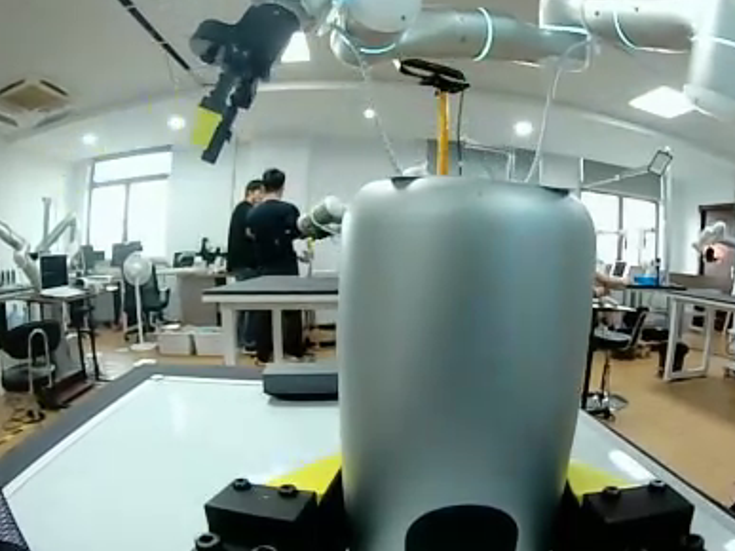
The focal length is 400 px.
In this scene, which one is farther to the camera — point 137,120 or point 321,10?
point 137,120

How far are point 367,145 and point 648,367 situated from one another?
4.282 meters

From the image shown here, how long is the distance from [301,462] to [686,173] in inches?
258.23

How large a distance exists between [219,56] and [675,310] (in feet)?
11.043

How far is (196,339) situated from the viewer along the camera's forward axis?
354.4cm

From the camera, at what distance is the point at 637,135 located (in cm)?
406.8

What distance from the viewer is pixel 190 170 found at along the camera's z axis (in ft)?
17.280

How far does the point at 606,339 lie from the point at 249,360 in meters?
2.882

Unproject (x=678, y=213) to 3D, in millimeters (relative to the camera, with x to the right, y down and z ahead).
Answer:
(4645, -1091, 4732)

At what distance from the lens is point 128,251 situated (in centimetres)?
511.2

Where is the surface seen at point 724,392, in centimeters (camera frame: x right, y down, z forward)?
(267.7, 85.5, 205.7)

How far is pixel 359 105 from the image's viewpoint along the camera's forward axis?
4.220 meters

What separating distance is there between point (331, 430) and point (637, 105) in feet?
14.149

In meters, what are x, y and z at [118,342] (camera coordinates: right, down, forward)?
(-2.941, 0.671, 3.976)

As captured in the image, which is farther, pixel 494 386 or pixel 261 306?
pixel 261 306

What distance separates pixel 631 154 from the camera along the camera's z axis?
4.732 m

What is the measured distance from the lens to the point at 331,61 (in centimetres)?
327.2

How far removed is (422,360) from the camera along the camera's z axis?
0.072 m

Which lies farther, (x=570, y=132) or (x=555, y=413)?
(x=570, y=132)

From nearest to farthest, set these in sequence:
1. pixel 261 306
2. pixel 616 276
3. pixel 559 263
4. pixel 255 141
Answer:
pixel 559 263
pixel 261 306
pixel 616 276
pixel 255 141

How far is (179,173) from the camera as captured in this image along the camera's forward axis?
17.275ft

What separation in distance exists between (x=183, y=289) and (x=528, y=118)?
4205 millimetres

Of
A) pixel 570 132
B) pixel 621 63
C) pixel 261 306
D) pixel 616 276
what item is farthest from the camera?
pixel 570 132
